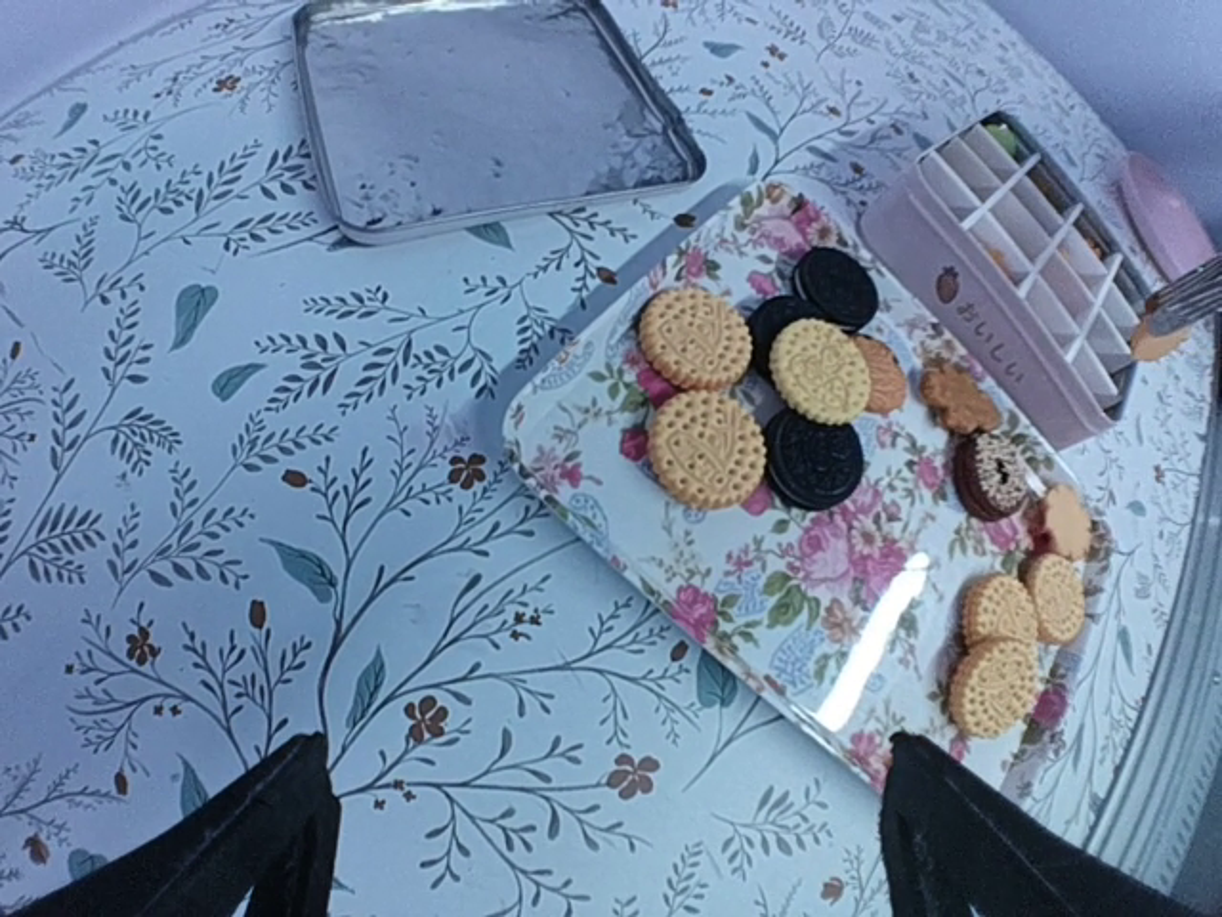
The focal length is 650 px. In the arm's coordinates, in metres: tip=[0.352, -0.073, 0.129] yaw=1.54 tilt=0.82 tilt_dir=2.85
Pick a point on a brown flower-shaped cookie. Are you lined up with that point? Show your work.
Brown flower-shaped cookie: pixel (951, 392)
Spot straight below the gripper: (513, 720)
Error right in the picture ~ 0.211 m
Error up in the picture ~ 0.143 m
Picture right, in the arm's axes = (cos(yaw), sin(yaw)) = (cos(1.54), sin(1.54)) = (0.031, 1.000)
Picture up, in the arm's axes = (-sin(yaw), cos(yaw)) = (-1.000, 0.031)
Move = error right * picture right + error up * picture up = 0.211 * (0.031, 1.000) + 0.143 * (-1.000, 0.031) = (-0.136, 0.215) m
New position = tip + move = (0.352, -0.073) + (-0.136, 0.215) = (0.216, 0.142) m
Distance to move = sqrt((-0.136)**2 + 0.215**2) = 0.254 m
Lined up (within 0.02 m)? 0.254 >= 0.02, so no
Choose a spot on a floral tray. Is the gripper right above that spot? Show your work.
Floral tray: pixel (829, 610)
Spot straight below the gripper: (513, 720)
Error right in the picture ~ 0.127 m
Error up in the picture ~ 0.039 m
Picture right, in the arm's axes = (cos(yaw), sin(yaw)) = (cos(1.54), sin(1.54)) = (0.031, 1.000)
Picture up, in the arm's axes = (-sin(yaw), cos(yaw)) = (-1.000, 0.031)
Move = error right * picture right + error up * picture up = 0.127 * (0.031, 1.000) + 0.039 * (-1.000, 0.031) = (-0.035, 0.128) m
New position = tip + move = (0.352, -0.073) + (-0.035, 0.128) = (0.317, 0.055) m
Distance to move = sqrt((-0.035)**2 + 0.128**2) = 0.133 m
Lined up (within 0.02 m)? 0.133 >= 0.02, so no
